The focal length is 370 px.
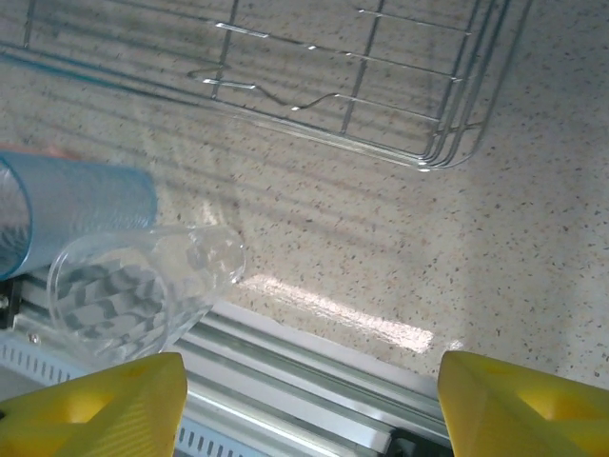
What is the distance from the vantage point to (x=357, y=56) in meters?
0.29

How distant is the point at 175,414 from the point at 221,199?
0.859 feet

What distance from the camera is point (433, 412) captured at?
1.036 ft

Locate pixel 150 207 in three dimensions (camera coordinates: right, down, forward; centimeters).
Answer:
(-14.2, -2.3, 34.1)

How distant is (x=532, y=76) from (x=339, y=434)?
1.097 ft

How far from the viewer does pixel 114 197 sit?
0.29 metres

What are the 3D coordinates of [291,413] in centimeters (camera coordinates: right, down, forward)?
(-1.3, 17.0, 34.7)

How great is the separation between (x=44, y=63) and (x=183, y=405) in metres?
0.41

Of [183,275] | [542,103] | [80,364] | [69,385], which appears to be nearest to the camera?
[69,385]

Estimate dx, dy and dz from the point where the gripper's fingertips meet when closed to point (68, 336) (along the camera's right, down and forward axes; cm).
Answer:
(-14.5, 2.8, 13.0)

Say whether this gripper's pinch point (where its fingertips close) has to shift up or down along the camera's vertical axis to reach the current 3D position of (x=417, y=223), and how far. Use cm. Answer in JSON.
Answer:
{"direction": "up", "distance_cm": 4.2}

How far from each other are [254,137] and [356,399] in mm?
247

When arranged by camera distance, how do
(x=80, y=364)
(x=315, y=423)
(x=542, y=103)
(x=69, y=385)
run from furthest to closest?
(x=80, y=364) → (x=315, y=423) → (x=542, y=103) → (x=69, y=385)

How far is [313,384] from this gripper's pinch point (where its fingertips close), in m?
0.27

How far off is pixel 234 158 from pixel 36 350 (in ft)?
1.05

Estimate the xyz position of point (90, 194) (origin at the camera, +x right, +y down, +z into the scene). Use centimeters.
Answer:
(-15.3, -2.7, 26.4)

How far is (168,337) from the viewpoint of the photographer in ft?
0.68

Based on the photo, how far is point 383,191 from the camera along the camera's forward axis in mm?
302

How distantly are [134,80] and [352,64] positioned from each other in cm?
19.9

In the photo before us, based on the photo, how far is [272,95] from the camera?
312 millimetres

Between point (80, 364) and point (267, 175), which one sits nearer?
point (267, 175)

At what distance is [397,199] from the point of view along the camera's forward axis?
300mm

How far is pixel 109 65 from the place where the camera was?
0.34 m

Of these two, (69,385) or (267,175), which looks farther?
(267,175)

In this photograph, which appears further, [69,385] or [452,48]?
[452,48]

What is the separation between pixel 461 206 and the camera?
29.0 centimetres

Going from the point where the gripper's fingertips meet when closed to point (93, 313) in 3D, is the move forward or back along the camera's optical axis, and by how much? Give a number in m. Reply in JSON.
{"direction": "forward", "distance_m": 0.135}
